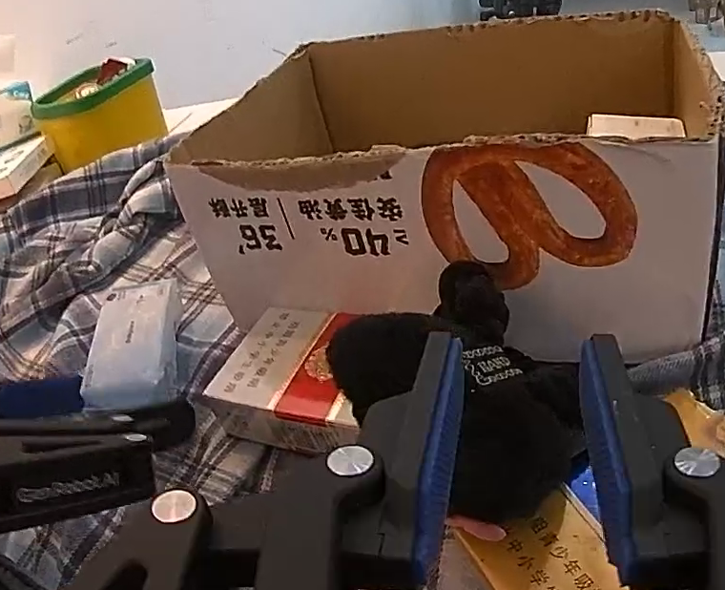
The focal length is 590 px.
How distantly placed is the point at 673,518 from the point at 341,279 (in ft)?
0.561

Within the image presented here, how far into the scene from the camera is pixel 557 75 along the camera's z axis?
260 mm

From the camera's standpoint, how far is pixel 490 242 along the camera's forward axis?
187mm

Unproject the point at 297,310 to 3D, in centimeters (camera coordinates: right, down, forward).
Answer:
(-2.7, 0.7, 24.5)

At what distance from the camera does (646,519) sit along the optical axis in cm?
6.8

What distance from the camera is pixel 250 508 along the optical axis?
0.082 m

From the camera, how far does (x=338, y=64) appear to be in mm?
307

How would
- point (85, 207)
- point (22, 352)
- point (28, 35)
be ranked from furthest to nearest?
point (28, 35) → point (85, 207) → point (22, 352)

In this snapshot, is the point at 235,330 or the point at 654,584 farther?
the point at 235,330

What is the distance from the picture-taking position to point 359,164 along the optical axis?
18.9 centimetres

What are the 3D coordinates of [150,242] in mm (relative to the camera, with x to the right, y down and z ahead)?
(-152, -32, 396)

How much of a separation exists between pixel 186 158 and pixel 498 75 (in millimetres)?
157

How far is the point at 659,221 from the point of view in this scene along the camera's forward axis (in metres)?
0.155

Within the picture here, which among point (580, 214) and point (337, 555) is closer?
point (337, 555)

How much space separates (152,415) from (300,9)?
1310 mm

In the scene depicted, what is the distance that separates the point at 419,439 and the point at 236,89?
117.3 cm

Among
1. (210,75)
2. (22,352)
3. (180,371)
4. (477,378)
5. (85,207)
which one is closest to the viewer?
(477,378)

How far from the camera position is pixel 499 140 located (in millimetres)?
162

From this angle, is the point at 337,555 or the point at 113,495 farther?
the point at 113,495

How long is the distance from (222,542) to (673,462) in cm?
6.4

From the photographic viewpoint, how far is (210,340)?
29.1 centimetres

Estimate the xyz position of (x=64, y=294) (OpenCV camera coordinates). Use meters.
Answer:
(-0.195, 0.007, 0.345)
